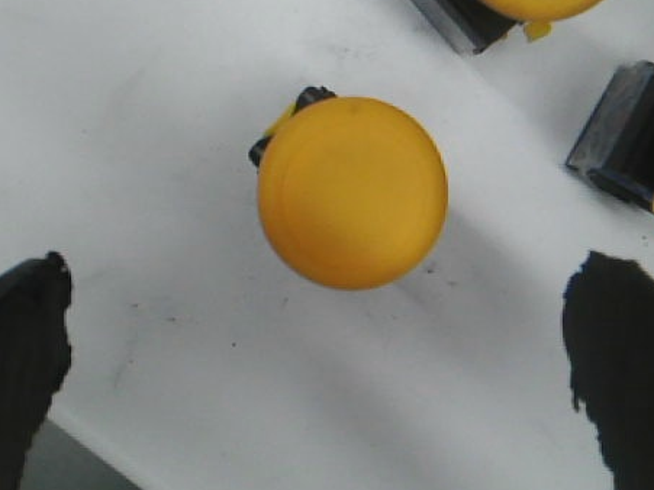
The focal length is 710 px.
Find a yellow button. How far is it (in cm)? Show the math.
Position in the image: (350, 171)
Endpoints: (352, 97), (352, 289)
Apparent span = 289 - 97 = 192 px
Actual span: about 3.8 cm
Depth = focal length * actual span / apparent span = 710 * 3.8 / 192 = 14.1 cm
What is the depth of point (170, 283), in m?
0.214
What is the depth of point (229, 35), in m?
0.211
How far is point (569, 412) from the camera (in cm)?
22.0
